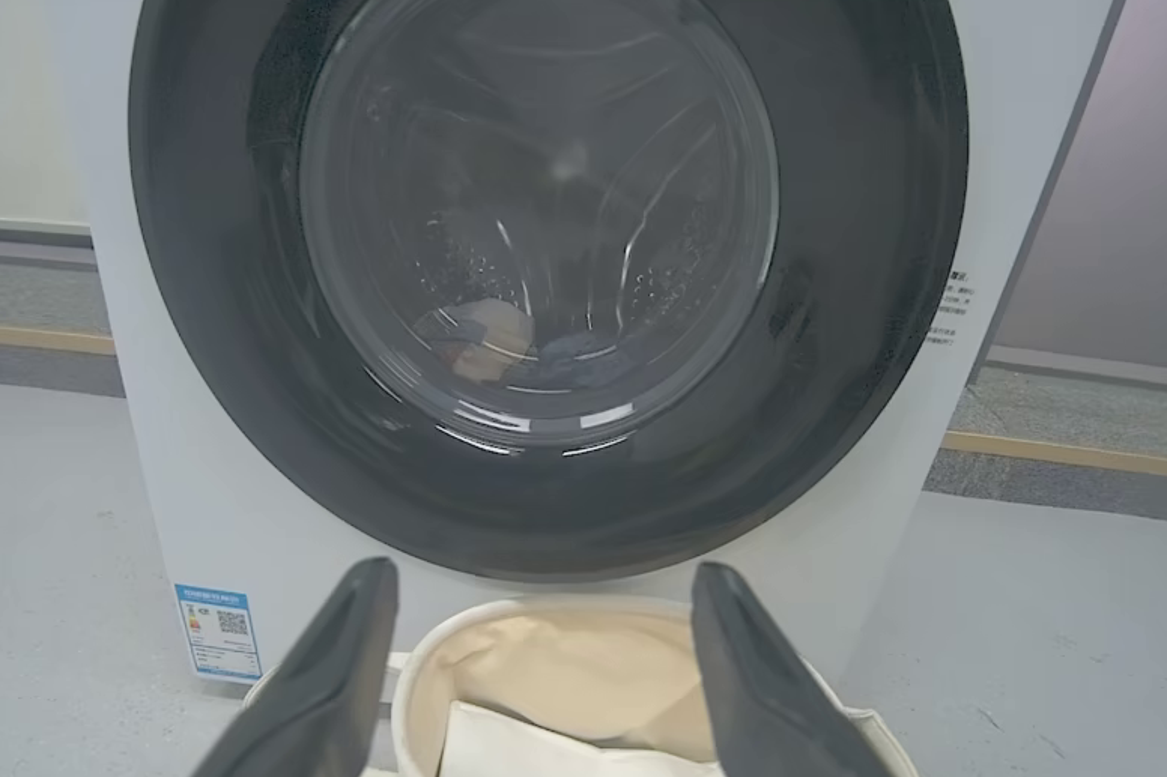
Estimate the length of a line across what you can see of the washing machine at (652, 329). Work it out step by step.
True span ≈ 58.9 cm
Edges: (113, 329), (987, 329)
Apparent span = 987 − 113 = 874 px
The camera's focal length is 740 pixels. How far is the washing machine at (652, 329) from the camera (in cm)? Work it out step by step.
Depth = focal length × true span ÷ apparent span = 740 × 58.9 ÷ 874 = 49.9 cm
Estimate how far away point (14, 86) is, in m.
1.377
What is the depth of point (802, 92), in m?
0.388
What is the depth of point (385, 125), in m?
0.456
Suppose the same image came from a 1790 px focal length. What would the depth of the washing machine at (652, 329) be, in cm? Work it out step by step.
Depth = focal length × true span ÷ apparent span = 1790 × 58.9 ÷ 874 = 120.6 cm
